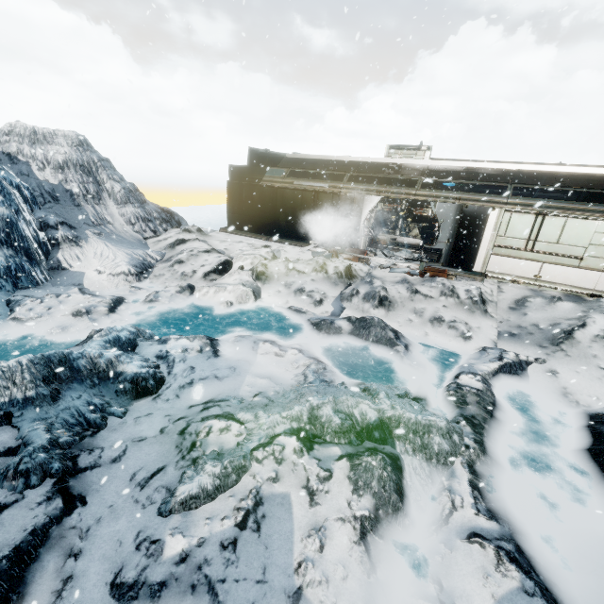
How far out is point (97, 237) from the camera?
13750 millimetres

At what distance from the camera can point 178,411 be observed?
19.2 ft

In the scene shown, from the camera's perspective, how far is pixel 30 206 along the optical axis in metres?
12.8

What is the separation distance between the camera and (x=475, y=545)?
405cm

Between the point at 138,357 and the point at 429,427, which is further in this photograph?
the point at 138,357

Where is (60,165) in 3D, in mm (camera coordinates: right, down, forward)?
(-11627, -6576, 14562)

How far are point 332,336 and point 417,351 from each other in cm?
253

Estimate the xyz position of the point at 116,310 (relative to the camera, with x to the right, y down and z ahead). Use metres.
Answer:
(-5.94, 0.29, 9.68)

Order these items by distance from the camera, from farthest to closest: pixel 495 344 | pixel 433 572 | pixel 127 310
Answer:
pixel 127 310, pixel 495 344, pixel 433 572

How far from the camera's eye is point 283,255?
14.8 metres

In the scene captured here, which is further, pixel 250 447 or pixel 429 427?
pixel 429 427

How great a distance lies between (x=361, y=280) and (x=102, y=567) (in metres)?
10.5

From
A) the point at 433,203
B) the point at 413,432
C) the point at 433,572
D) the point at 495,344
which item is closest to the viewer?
the point at 433,572

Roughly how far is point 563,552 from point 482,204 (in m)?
11.9

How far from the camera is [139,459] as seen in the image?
4844mm

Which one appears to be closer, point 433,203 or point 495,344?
point 495,344

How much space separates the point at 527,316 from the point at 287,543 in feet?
33.9

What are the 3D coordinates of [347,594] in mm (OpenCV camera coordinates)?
(541, 3449, 3566)

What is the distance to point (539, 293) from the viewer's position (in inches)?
460

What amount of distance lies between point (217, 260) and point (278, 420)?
909 centimetres

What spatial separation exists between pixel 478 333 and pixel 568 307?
3486mm

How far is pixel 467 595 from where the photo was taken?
11.9ft

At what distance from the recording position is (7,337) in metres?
8.16
